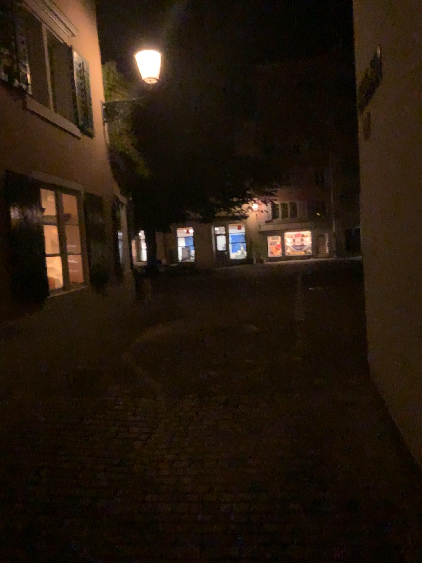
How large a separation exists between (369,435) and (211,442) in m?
1.11

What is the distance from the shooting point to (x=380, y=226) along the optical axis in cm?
309

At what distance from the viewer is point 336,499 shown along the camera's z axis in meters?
2.56

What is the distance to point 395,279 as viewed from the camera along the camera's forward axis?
3.00 meters

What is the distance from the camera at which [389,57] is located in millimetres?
2547

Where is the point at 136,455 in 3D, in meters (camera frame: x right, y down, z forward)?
(-0.52, 1.27, 3.33)

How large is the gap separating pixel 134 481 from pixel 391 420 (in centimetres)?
174

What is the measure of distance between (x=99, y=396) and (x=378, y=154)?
325 cm

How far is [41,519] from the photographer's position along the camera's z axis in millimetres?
2635

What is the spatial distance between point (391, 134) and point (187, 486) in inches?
94.5

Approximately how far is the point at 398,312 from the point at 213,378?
2371mm

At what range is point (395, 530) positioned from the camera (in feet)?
7.46

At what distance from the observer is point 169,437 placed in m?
3.56

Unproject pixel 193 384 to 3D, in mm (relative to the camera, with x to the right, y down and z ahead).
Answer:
(-167, 1097, 4723)

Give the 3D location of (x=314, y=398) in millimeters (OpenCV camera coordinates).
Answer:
(896, 1054, 4047)

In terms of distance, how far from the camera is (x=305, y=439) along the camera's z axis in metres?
3.27

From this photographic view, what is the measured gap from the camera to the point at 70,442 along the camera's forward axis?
3.59m
